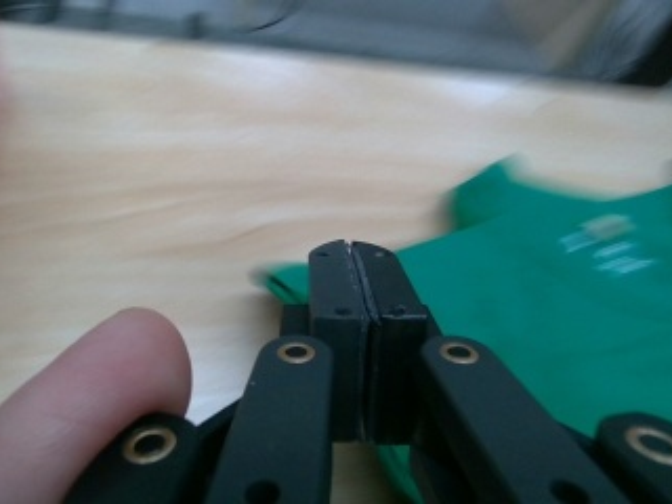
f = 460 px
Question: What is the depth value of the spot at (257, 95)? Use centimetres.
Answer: 24.2 cm or so.

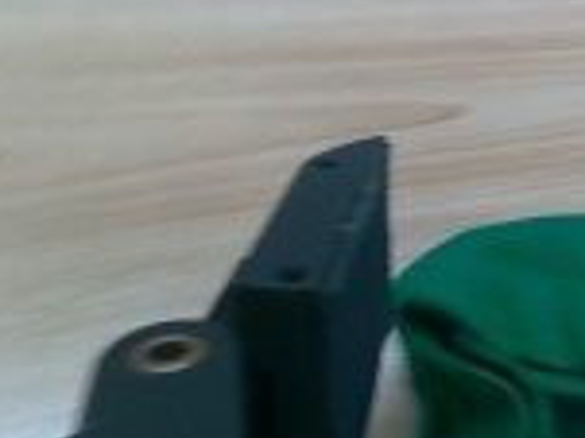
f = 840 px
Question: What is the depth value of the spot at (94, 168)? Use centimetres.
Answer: 17.8 cm or so.

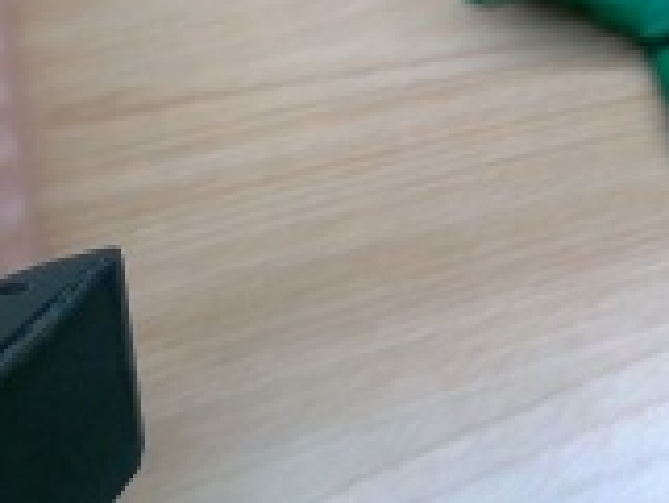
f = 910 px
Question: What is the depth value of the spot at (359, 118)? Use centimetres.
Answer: 20.0 cm or so.

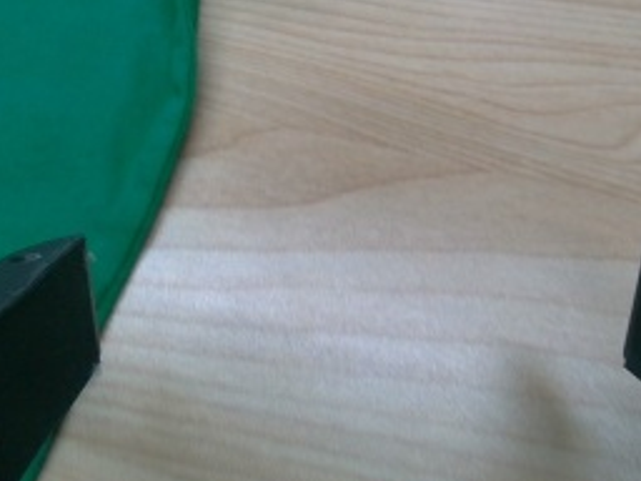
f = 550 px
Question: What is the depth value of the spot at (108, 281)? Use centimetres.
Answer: 12.3 cm or so.

